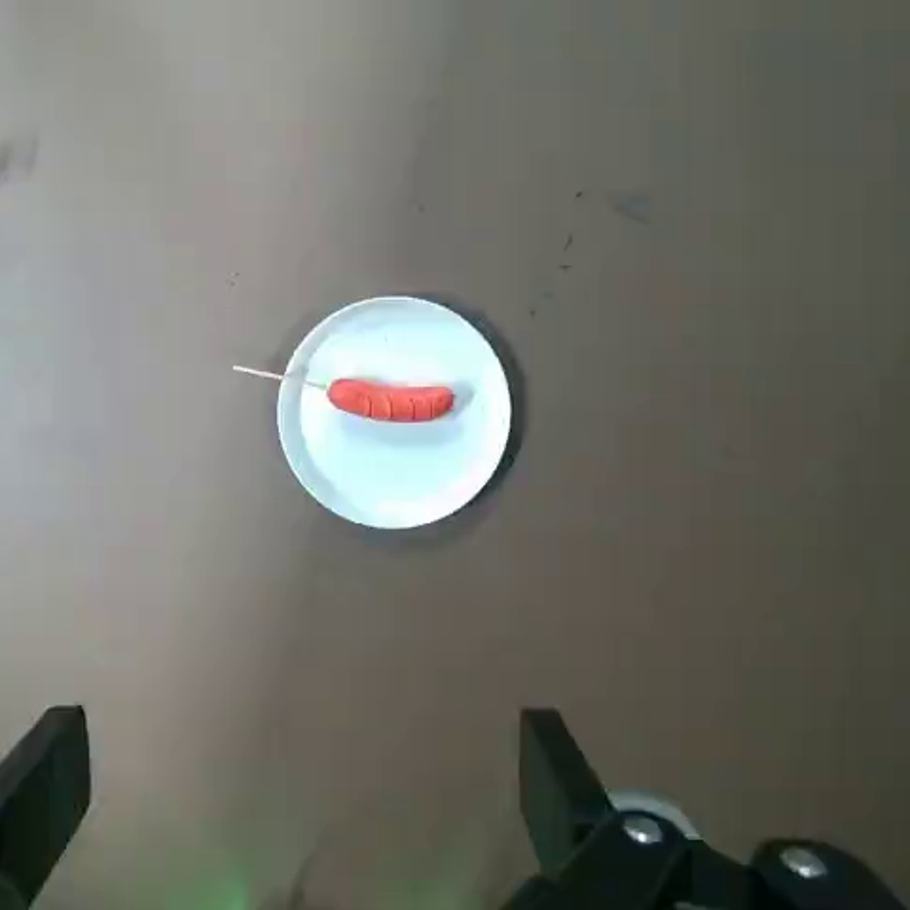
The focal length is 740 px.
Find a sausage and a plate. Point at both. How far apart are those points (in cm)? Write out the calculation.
Sausage: at (357, 397), depth ≈ 56.8 cm
Plate: at (382, 474), depth ≈ 60.4 cm
Offset in the image plane ≈ 6.4 cm
Depth offset = 60.4 - 56.8 = 3.6 cm
Distance = √(offset in the image plane² + depth offset²) = √(6.4² + 3.6²) = 7.3 cm
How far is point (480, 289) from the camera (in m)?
0.582
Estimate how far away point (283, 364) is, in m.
0.598
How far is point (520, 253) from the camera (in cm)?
57.7
